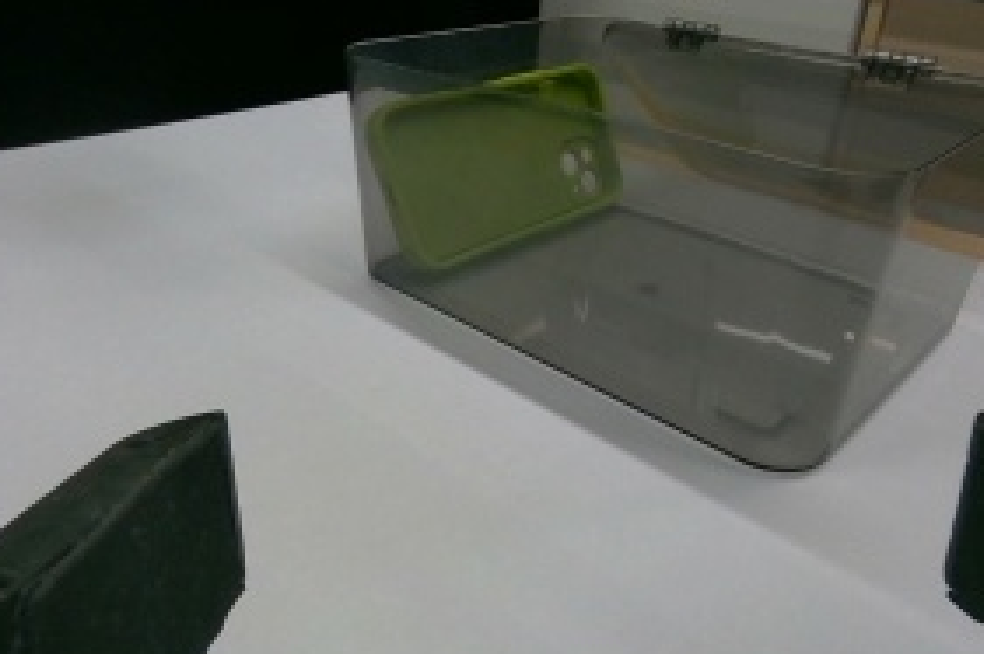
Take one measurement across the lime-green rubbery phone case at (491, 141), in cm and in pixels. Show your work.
Actual size ~ 5.2 cm
Opposite edges: (475, 88), (521, 234)
Size in the image = sqrt((521 - 475)**2 + (234 - 88)**2) = 153 px
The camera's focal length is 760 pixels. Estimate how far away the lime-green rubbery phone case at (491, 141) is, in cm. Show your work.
Distance from the camera = focal length * actual size / size in the image = 760 * 5.2 / 153 = 25.8 cm
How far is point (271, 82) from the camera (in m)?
1.225
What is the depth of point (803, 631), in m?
0.193
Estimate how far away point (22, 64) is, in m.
0.963
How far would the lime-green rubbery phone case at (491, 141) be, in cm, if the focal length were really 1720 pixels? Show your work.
Distance from the camera = focal length * actual size / size in the image = 1720 * 5.2 / 153 = 58.5 cm
